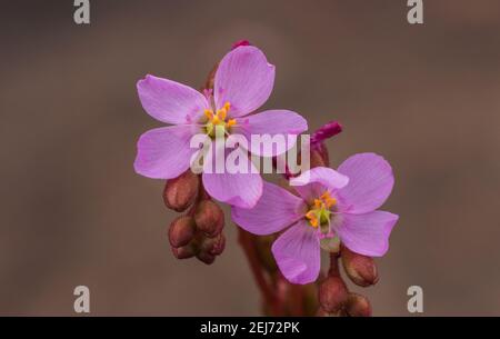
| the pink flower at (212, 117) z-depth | 5.7 inches |
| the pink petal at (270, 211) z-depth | 5.4 inches |
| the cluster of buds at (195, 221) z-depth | 5.5 inches |
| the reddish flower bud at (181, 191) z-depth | 5.4 inches |
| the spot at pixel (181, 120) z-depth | 5.6 inches |
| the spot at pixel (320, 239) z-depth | 5.5 inches |
